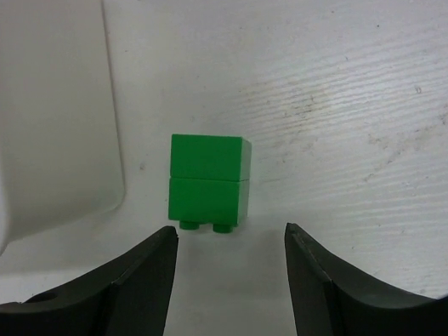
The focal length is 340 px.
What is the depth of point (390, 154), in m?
0.163
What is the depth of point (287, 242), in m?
0.136
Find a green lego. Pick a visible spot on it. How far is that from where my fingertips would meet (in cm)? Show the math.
Where the fingertips would meet: at (230, 232), depth: about 14.9 cm
Green lego: at (209, 185), depth: about 14.7 cm
Forward = object depth - fingertip depth = 14.7 - 14.9 = -0.2 cm
Right of the fingertips: about -0.9 cm
Down from the fingertips: about -2.0 cm
Distance = sqrt(forward^2 + right^2 + down^2) = sqrt((-0.2)^2 + (-0.9)^2 + (-2.0)^2) = 2.2 cm
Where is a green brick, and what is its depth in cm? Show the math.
Position in the image: (200, 156)
Edges: (209, 179), (212, 136)
Apparent span = sqrt((212 - 209)^2 + (179 - 136)^2) = 43 px
Physical span: about 1.8 cm
Distance from the camera = focal length * physical span / apparent span = 340 * 1.8 / 43 = 14.2 cm
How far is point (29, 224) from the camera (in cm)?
11.2
